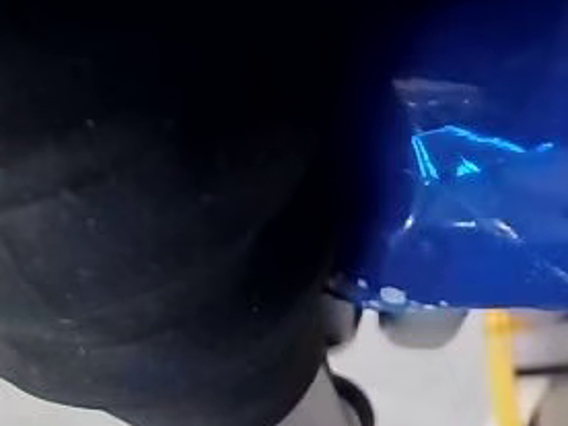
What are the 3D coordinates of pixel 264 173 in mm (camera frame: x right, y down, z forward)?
(-2, -4, 70)

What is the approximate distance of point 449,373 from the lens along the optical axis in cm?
47.0

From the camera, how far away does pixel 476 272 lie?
77mm

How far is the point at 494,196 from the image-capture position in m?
0.074

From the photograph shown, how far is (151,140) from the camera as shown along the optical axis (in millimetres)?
61

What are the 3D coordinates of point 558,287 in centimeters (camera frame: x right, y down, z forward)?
(3.3, 0.9, 7.3)

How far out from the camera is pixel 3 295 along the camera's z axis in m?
0.069

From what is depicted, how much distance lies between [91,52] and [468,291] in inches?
1.98

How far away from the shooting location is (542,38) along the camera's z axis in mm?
69

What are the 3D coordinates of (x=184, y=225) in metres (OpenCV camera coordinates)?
(-0.010, 0.002, 0.066)

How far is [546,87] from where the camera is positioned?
6.9 centimetres

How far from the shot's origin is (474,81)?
73 millimetres

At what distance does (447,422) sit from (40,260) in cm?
47.8

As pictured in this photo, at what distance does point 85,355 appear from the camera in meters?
0.075
